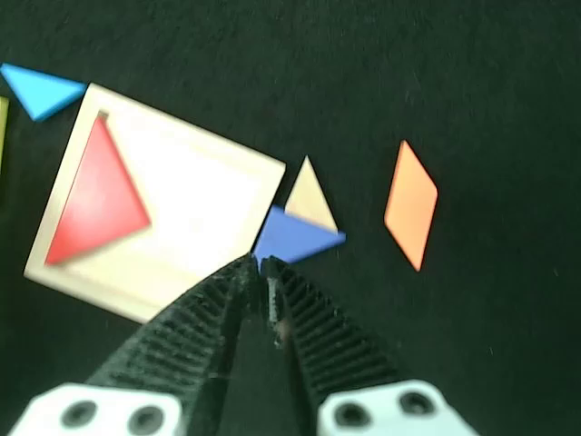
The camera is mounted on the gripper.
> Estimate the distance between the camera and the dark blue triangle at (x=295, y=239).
about 245 millimetres
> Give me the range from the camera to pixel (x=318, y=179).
about 248 millimetres
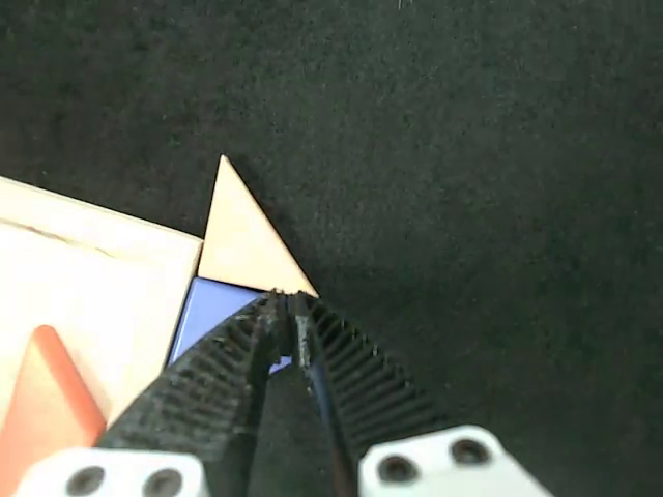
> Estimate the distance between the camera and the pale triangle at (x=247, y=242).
about 133 millimetres
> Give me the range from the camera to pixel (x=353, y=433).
about 84 millimetres
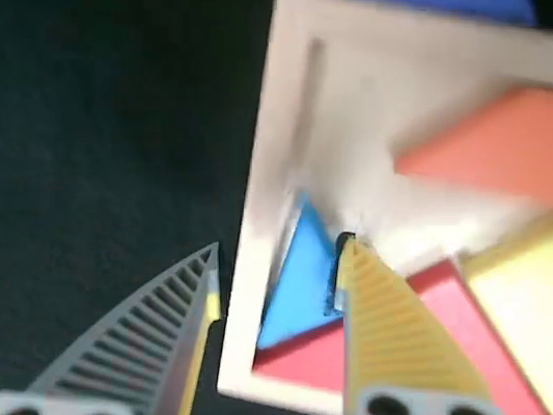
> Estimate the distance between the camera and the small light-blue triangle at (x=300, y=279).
about 138 millimetres
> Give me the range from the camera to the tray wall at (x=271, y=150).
about 121 millimetres
